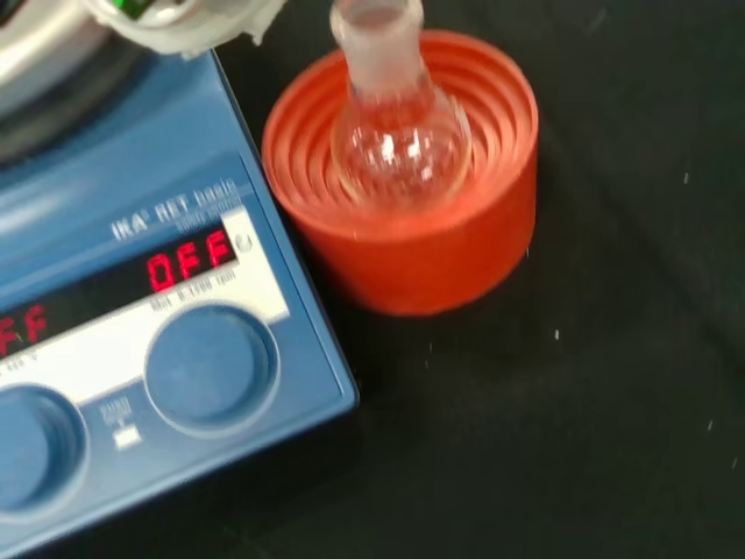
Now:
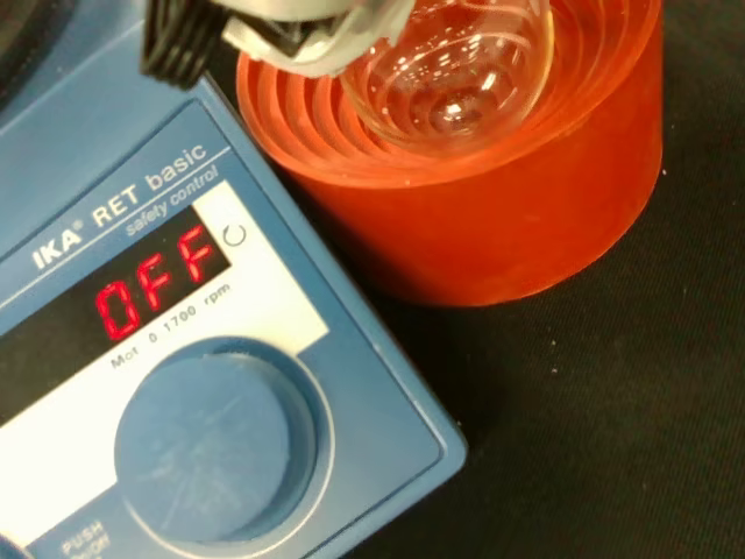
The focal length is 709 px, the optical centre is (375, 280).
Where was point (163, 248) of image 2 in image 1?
[196, 240]
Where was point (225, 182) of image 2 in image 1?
[243, 207]
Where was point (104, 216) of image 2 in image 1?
[164, 214]
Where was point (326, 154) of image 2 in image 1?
[311, 201]
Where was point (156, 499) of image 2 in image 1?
[169, 389]
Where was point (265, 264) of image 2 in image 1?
[258, 264]
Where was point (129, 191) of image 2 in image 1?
[182, 201]
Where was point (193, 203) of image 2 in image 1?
[221, 216]
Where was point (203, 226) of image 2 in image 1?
[224, 231]
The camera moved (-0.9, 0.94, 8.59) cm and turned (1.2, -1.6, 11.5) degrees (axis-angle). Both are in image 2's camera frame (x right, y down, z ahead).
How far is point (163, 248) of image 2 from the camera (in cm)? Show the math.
In image 1: (196, 240)
Lens distortion: small
With the camera's turn undone = (196, 240) rotated by (-1.2, 1.6, -11.5) degrees = (214, 289)
Disparity in x = 214 - 163 = 51 px
Pixels from centre = 214 - 375 = -161 px
Depth = (focal length · move right - pixels from centre · move ahead) / disparity = (709 · (-0.9) - (-161) · 8.59) / 51 = (-638.1 - (-1382.99)) / 51 = 744.89 / 51 = 14.6 cm
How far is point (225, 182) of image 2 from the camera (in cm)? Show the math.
In image 1: (243, 207)
Lens distortion: small
With the camera's turn undone = (243, 207) rotated by (-1.2, 1.6, -11.5) degrees = (253, 248)
Disparity in y = 248 - 182 = 66 px
Pixels from centre = 248 - 280 = -32 px
Depth = (focal length · move down - pixels from centre · move ahead) / disparity = (709 · 0.94 - (-32) · 8.59) / 66 = (666.46 - (-274.88)) / 66 = 941.34 / 66 = 14.3 cm
